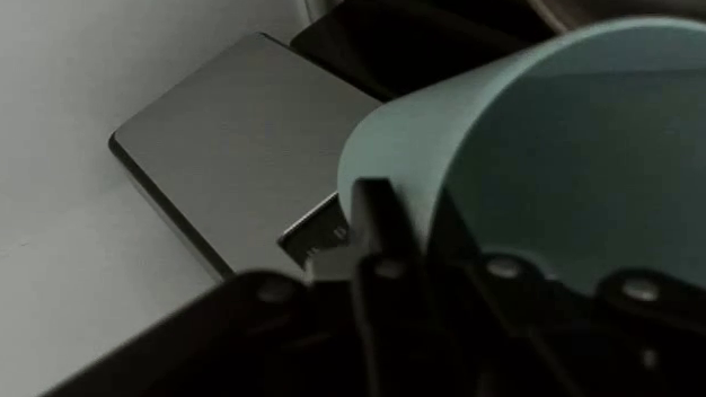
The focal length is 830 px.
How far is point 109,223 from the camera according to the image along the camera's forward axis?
89.0 cm

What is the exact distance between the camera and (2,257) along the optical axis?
2.718 ft

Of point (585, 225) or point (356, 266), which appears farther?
point (585, 225)

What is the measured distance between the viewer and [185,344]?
0.11 meters

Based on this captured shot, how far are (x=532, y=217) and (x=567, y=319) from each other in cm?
13.6

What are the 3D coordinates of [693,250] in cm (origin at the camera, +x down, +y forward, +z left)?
(1.2, 20.6, -7.8)

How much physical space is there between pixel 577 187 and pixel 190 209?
0.43 meters

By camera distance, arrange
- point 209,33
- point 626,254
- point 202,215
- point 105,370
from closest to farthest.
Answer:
point 105,370, point 626,254, point 202,215, point 209,33

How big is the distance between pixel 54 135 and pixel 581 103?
2.261 ft

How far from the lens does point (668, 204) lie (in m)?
0.21

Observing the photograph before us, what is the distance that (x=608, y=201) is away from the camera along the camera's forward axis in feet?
0.74

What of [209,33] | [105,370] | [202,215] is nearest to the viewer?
[105,370]

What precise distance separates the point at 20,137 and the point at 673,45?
72.6cm

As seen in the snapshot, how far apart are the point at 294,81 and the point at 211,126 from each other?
0.264 feet

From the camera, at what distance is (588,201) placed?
231 millimetres

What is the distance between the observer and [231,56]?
29.72 inches

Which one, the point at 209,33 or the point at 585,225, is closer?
the point at 585,225

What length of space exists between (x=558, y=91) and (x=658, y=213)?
38 mm

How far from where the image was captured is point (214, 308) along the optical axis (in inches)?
4.55

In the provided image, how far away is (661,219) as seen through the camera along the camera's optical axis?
0.21 meters

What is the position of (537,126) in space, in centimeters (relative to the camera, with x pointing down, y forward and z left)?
(-2.0, 23.2, -4.9)

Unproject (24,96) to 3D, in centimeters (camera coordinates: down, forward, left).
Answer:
(-9.8, 76.7, 31.9)

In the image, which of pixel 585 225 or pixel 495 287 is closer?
pixel 495 287
